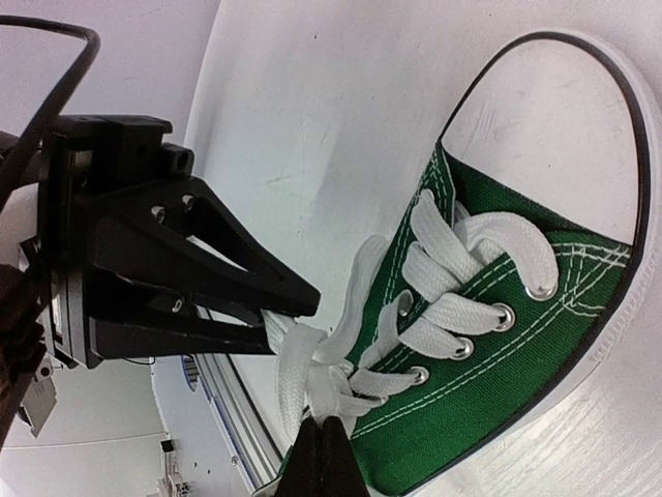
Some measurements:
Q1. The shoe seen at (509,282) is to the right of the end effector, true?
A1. yes

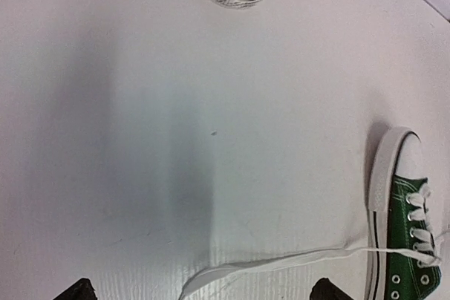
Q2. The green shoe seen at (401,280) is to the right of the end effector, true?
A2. yes

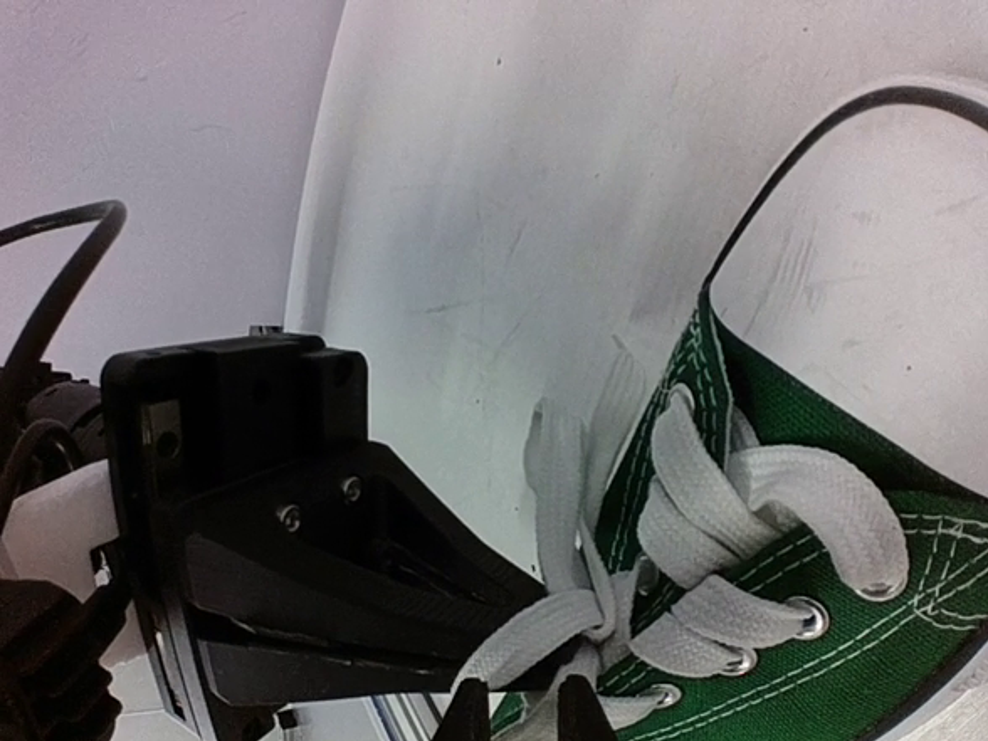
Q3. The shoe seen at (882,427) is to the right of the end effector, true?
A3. yes

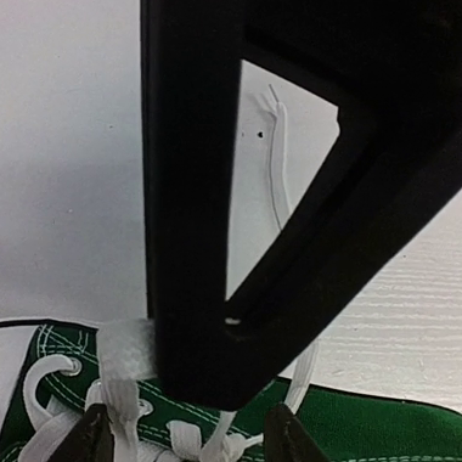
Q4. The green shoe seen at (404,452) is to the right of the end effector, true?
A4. yes

